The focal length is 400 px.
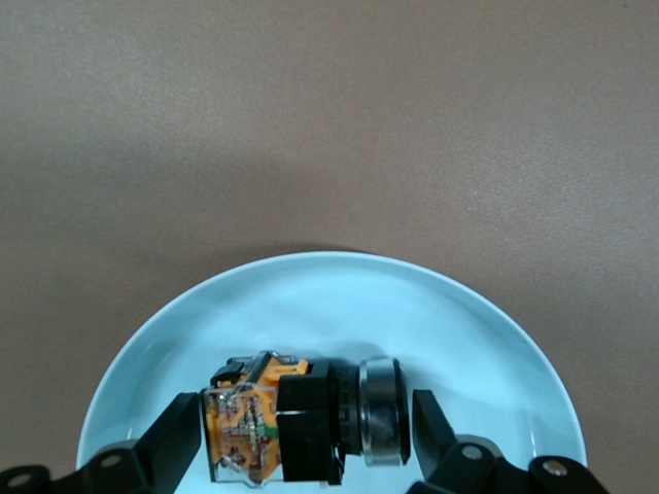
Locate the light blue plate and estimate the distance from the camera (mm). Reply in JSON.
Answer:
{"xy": [340, 298], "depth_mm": 151}

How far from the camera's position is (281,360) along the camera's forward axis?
15.0 centimetres

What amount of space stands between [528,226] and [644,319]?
5.9 cm

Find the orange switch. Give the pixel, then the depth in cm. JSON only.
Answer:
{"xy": [299, 427], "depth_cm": 12.8}

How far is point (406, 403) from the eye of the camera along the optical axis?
133 mm

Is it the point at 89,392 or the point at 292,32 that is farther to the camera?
the point at 89,392

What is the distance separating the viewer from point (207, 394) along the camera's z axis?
0.442ft

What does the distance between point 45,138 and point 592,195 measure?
204 mm

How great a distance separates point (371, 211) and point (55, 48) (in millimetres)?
129

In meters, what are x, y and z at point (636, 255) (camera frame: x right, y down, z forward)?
(0.115, 0.002, 0.149)

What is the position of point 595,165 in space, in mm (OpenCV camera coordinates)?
(96, -32, 145)

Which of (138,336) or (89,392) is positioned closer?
(138,336)

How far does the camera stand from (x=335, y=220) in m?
0.15

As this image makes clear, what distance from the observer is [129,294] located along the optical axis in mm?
155

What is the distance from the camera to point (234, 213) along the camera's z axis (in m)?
0.15

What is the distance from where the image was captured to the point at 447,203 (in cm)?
14.8

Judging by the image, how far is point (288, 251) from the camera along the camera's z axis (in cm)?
15.2

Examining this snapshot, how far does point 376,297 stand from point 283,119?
0.242ft

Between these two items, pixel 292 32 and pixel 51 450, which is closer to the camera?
pixel 292 32
